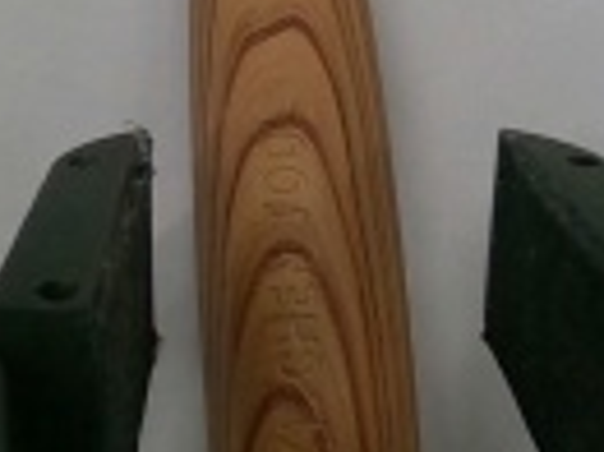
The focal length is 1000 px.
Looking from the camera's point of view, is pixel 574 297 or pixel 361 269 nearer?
pixel 574 297

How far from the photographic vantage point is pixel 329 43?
4.50 inches

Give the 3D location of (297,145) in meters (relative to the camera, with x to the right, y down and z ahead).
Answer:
(-0.001, -0.009, 0.111)

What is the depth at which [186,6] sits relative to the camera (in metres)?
0.128

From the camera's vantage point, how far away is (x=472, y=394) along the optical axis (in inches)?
4.78

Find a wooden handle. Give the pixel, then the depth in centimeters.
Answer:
(306,297), 10.7 centimeters

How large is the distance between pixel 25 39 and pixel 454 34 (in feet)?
0.181

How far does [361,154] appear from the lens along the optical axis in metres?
0.112

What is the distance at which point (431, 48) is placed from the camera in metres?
0.127

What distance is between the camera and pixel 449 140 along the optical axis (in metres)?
0.126

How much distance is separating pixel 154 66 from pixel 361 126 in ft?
0.100

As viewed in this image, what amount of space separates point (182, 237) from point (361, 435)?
3.0 centimetres

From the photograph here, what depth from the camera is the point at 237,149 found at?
0.364ft

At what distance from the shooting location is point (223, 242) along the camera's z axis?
108mm

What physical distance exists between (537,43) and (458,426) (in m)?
0.048

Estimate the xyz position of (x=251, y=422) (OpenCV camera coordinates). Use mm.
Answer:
(-5, 20, 106)

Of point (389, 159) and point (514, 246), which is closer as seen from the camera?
point (514, 246)
